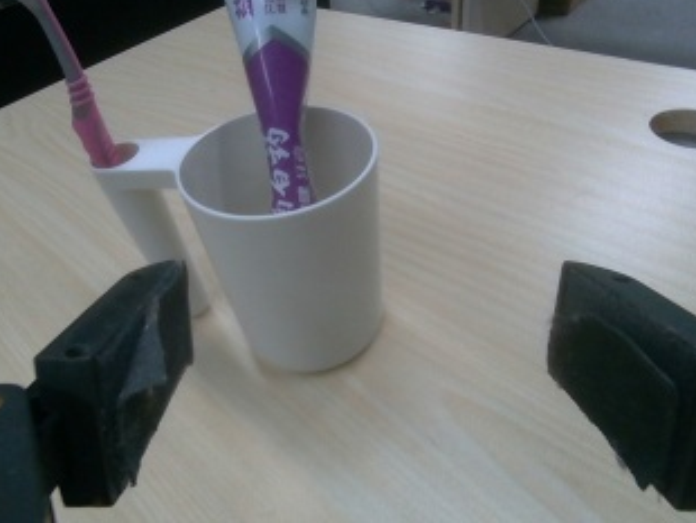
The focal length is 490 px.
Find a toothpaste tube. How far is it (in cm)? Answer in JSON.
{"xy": [270, 10], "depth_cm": 16.6}
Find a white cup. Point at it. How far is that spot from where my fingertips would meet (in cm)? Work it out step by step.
Where the fingertips would meet: at (363, 282), depth ≈ 11.2 cm
White cup: at (297, 268), depth ≈ 17.5 cm
Ahead = object depth - fingertip depth = 17.5 - 11.2 = 6.3 cm
Right of the fingertips ≈ -1.9 cm
Down from the fingertips ≈ -0.1 cm
Distance = √(ahead² + right² + down²) = √(6.3² + (-1.9)² + (-0.1)²) = 6.6 cm
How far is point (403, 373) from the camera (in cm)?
22.2
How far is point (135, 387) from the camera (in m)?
0.074
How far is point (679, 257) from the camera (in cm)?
24.8
